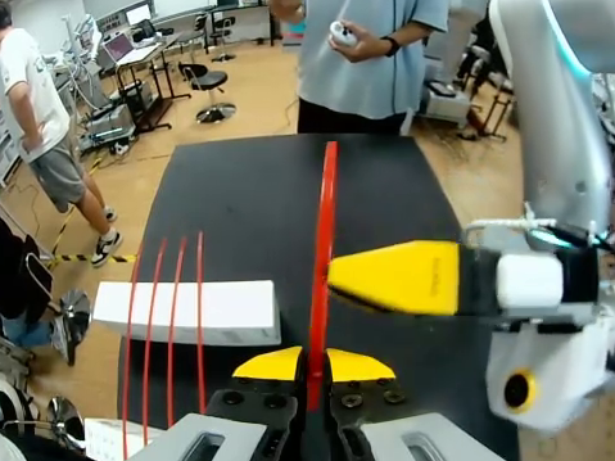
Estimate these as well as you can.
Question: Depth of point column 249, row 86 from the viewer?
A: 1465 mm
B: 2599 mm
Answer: B

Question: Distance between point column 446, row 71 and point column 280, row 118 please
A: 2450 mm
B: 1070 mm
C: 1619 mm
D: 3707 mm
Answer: C

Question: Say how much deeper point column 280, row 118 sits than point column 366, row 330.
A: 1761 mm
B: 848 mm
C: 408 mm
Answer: A

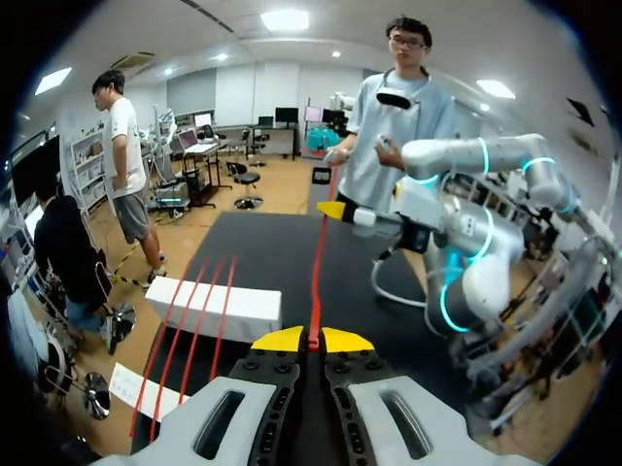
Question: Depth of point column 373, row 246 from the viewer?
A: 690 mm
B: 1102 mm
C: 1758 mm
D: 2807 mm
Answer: A

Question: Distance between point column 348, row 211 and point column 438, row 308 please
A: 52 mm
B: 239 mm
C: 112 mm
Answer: B

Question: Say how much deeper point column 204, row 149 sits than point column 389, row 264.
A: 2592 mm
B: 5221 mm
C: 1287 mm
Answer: C

